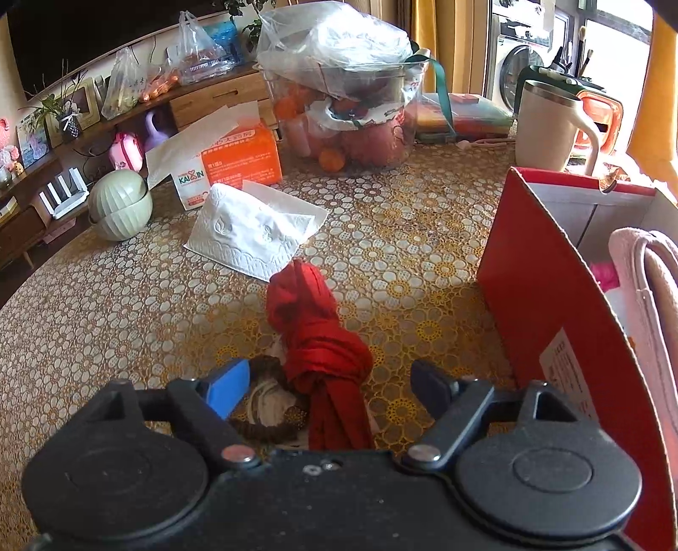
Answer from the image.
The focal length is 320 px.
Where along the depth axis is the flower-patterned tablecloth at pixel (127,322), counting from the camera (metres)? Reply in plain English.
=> About 0.247 metres from the camera.
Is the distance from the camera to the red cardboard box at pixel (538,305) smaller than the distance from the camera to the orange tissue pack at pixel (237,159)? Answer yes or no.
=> Yes.
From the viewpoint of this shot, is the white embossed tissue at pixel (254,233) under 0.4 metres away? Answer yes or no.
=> Yes.
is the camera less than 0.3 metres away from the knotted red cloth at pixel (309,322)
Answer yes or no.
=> Yes.
